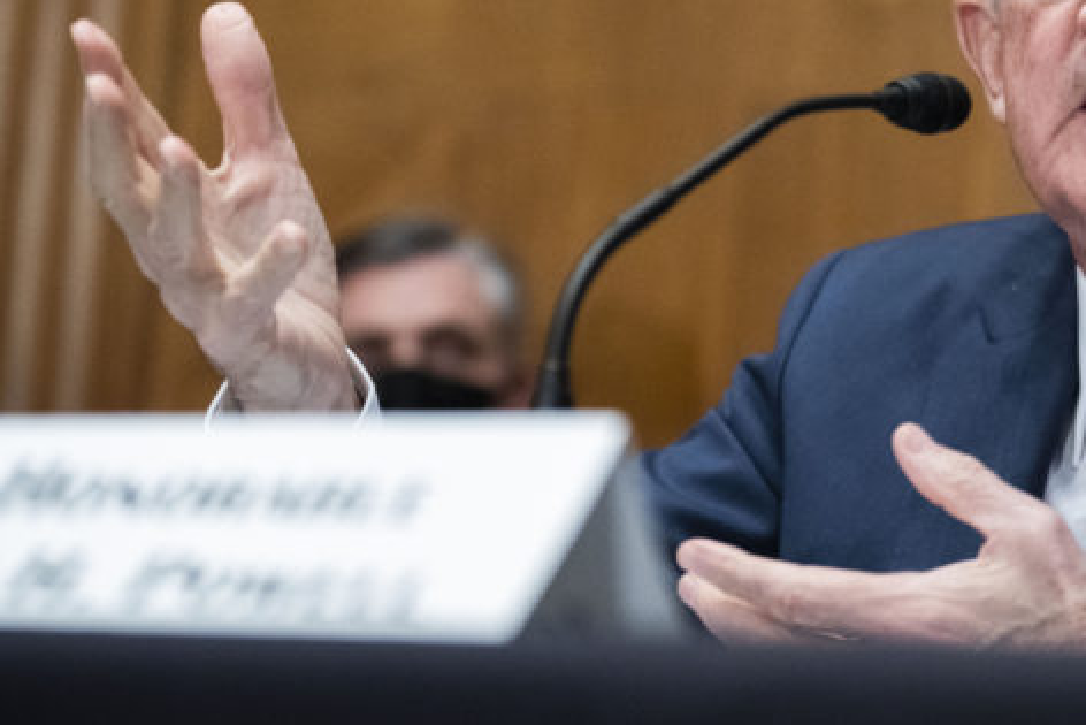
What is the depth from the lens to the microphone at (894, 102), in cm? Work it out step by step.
Opposite edges: (531, 398), (966, 87)
Real span across the line of sight ≈ 20.8 cm
Apparent span = √((966 − 531)² + (398 − 87)²) = 535 px
Focal length ≈ 6120 px
Distance from the camera = focal length × real span ÷ apparent span = 6120 × 20.8 ÷ 535 = 237.9 cm
